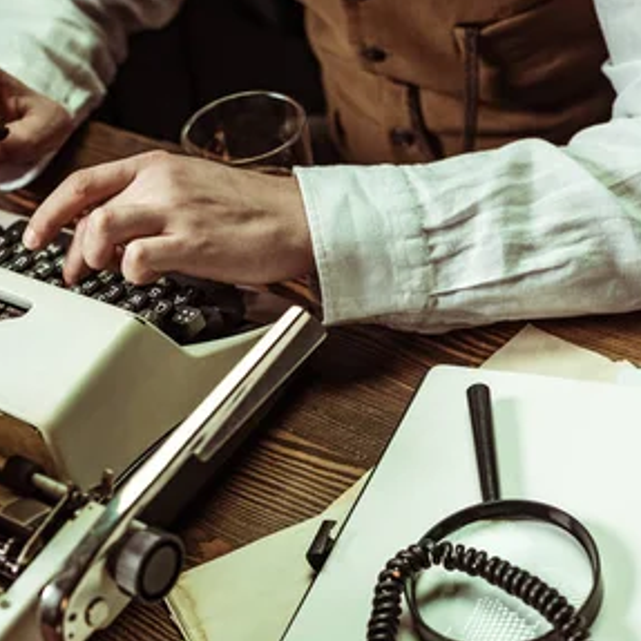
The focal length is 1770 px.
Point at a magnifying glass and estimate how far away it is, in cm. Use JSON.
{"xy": [517, 541], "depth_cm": 92.9}
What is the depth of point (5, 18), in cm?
139.6
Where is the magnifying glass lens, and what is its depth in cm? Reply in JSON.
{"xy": [490, 601], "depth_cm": 90.7}
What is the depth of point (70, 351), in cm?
94.1
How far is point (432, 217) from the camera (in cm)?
104.4
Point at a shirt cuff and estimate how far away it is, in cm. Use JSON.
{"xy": [367, 244], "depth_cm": 104.6}
